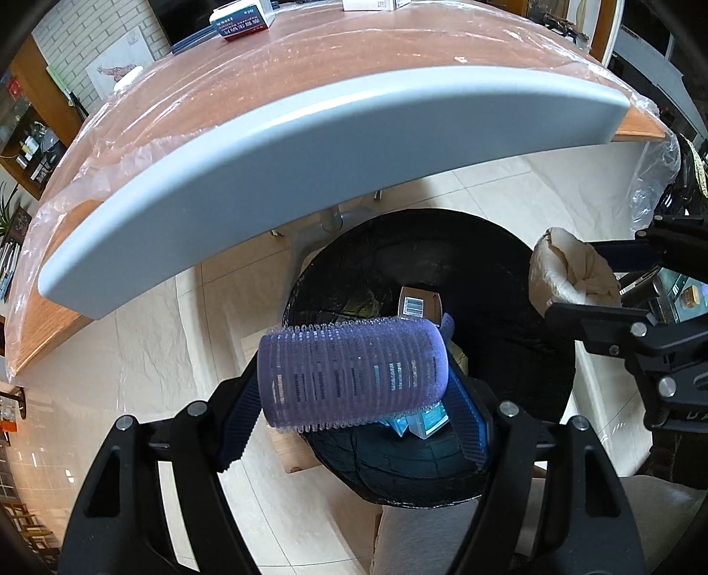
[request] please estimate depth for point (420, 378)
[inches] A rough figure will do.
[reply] 4
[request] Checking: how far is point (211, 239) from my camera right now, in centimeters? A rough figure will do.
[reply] 8
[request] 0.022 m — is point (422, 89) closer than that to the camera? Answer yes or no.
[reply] no
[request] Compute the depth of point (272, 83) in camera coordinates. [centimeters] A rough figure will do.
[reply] 10
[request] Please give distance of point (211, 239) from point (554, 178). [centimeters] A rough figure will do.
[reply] 149
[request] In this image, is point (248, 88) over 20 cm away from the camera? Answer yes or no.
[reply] no
